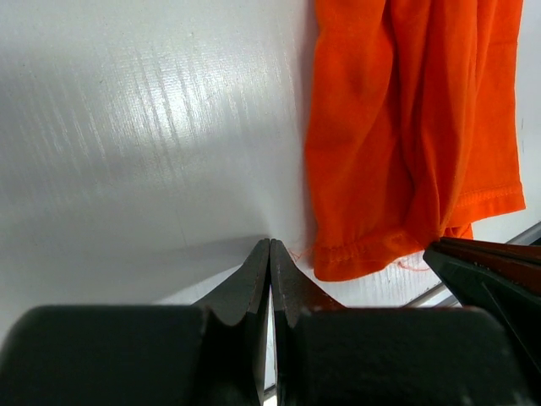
estimated depth of the point at (265, 225): 14.5 cm
distance from camera to the point at (397, 161): 16.6 cm
the point at (49, 73) distance from the point at (265, 225): 9.3 cm
far object the point at (370, 345) vs the point at (131, 181): The point at (131, 181)
